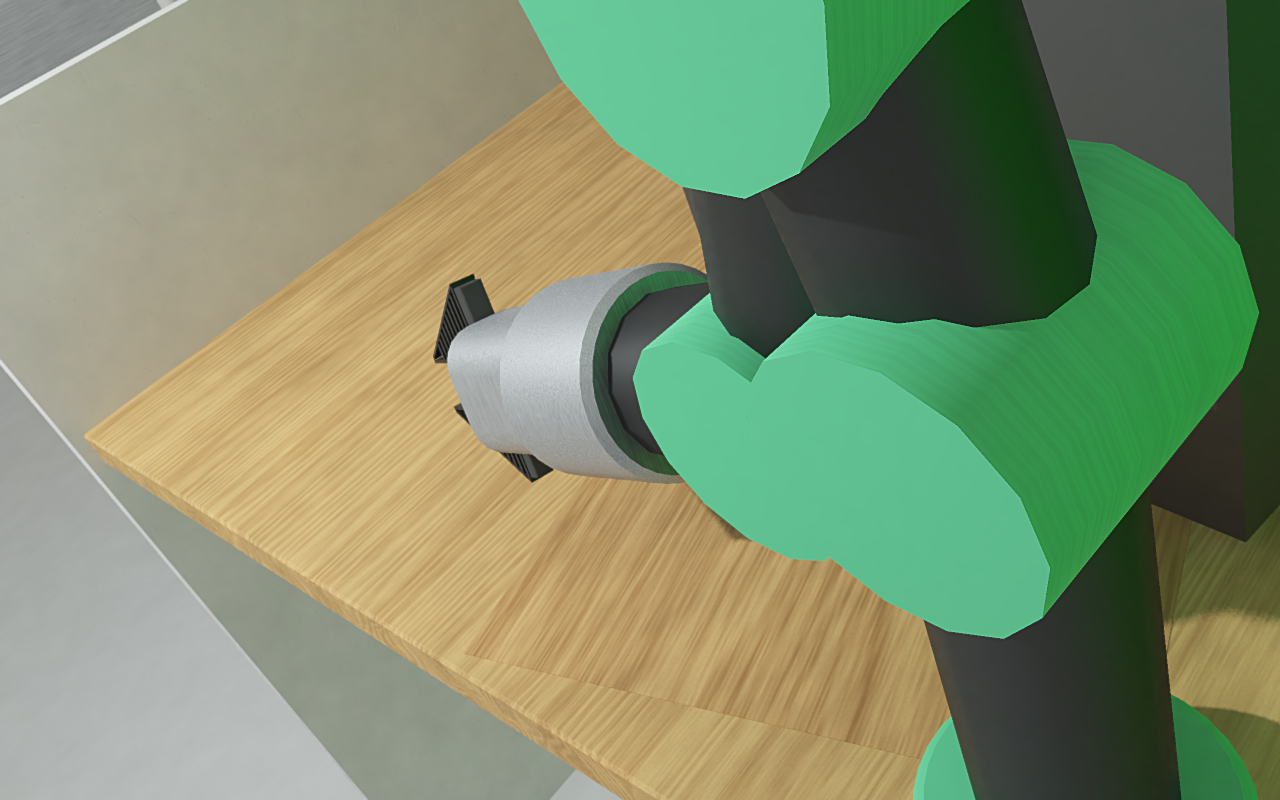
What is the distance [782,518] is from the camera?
0.31 m

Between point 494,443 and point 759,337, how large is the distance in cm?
20.7

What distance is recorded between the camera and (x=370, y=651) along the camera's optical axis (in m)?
1.07

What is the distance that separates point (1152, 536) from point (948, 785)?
13.2cm

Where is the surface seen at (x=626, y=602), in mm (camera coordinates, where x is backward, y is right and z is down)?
(-514, -6, 92)

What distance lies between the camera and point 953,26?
0.19 meters

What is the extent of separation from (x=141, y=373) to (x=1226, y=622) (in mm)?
753

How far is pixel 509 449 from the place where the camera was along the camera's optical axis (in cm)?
45.1

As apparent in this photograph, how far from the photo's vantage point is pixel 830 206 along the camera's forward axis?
20.5cm

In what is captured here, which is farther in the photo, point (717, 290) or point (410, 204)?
point (410, 204)

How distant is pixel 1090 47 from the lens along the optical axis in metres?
0.35

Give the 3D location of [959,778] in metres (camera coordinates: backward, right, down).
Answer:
(-0.355, 0.100, 0.119)

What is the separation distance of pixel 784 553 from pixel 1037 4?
0.19 m

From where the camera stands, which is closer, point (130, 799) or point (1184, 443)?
point (1184, 443)

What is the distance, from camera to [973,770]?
31.7 cm

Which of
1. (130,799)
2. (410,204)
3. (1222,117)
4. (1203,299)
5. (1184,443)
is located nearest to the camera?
(1203,299)

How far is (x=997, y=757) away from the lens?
295 mm

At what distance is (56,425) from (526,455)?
513mm

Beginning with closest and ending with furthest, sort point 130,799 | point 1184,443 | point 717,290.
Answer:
point 717,290 → point 1184,443 → point 130,799

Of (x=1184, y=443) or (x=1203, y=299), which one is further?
(x=1184, y=443)

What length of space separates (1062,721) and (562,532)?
32.8cm

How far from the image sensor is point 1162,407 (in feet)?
0.72

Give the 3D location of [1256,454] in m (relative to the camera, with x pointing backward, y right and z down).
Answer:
(-0.409, 0.223, 0.020)
